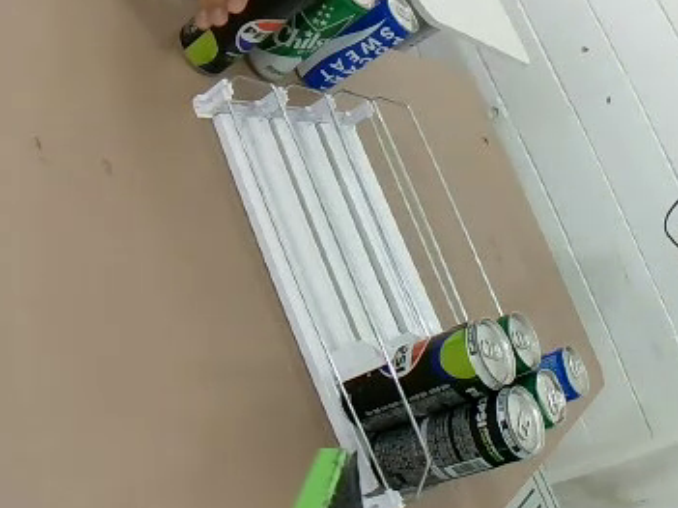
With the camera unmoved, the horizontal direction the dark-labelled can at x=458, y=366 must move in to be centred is left.
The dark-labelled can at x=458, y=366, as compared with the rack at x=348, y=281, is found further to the right in the image.
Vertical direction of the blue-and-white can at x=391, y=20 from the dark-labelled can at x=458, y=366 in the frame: up
